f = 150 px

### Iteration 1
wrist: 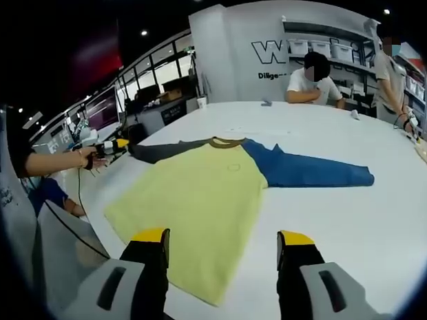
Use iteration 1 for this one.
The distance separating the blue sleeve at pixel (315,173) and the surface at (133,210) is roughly 18 in.

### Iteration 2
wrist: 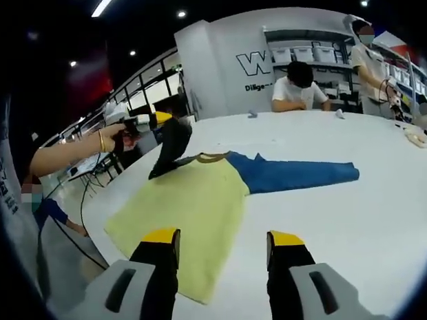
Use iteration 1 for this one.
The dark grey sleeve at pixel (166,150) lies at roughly 21 in from the camera.
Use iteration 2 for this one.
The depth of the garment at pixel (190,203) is 13 in.
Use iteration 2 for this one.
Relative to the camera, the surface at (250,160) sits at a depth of 17 in.
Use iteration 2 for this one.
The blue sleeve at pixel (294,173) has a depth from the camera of 13 in.
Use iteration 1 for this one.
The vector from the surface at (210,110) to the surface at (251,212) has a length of 35 in.
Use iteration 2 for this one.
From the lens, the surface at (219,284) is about 6 in away.
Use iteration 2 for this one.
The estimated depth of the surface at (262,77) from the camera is 90 in.
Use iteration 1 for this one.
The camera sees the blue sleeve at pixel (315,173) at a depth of 11 in.
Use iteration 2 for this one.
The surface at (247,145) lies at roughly 22 in from the camera.
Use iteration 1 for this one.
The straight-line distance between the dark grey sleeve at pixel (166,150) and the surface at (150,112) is 80 in.
